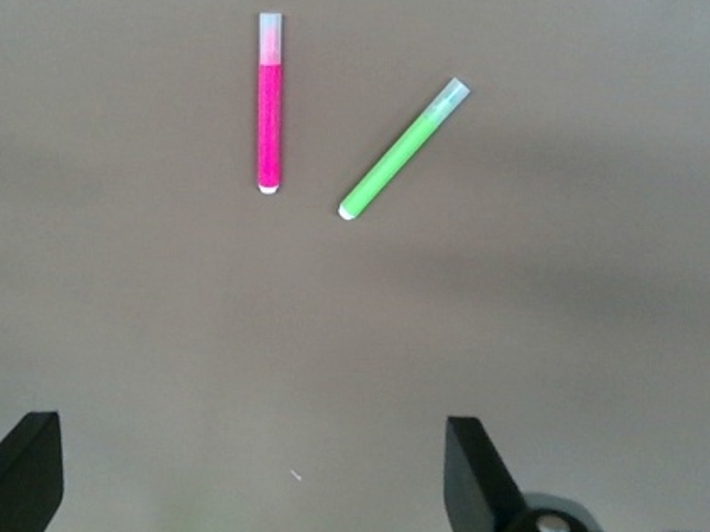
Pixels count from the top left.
(1) in gripper-cam coordinates, is the green pen at pixel 455,92 an up move or a down move?
Solution: up
(2) Determine if the green pen at pixel 455,92 is positioned left of the end effector.
Solution: no
(3) How big a vertical shift, in the gripper's own frame, aims the gripper at the magenta-pink pen at pixel 271,22, in centimeters? Number only. Positive means up.
Solution: 14.6
(4) Compute the distance along the gripper's forward axis from the finger tips to the magenta-pink pen at pixel 271,22. In centimeters, please. Number only.
Solution: 31.7
(5) Moving forward 70 centimetres along where it's aimed, does the hand stay short of the green pen at pixel 455,92?
Solution: no
